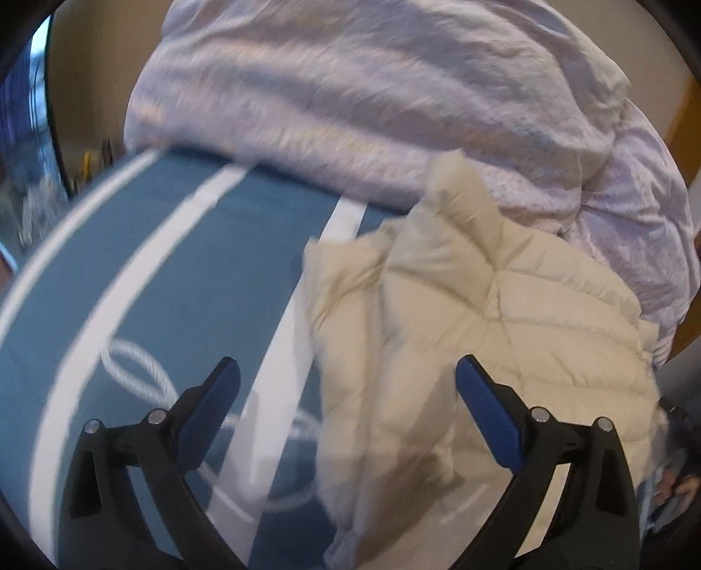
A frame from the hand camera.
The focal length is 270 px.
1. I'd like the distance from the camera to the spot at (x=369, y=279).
~18 centimeters
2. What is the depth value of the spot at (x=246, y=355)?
~15 centimeters
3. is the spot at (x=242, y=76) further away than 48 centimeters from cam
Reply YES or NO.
NO
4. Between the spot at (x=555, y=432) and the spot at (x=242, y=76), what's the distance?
~34 centimeters
